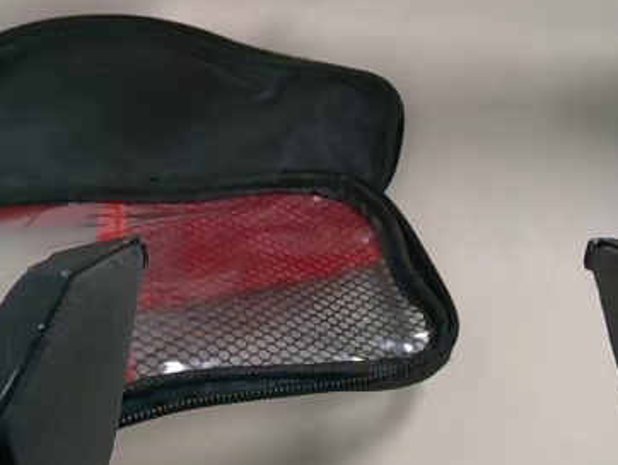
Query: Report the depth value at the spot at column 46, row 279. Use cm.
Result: 7.8 cm.
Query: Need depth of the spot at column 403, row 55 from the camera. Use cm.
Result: Around 39.0 cm.
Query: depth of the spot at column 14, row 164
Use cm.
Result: I'd estimate 34.5 cm.
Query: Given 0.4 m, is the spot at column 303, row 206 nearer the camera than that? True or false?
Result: true
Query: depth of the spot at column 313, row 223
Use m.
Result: 0.269 m.
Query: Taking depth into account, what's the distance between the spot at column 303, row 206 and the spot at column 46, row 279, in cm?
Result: About 19.8 cm, straight-line.
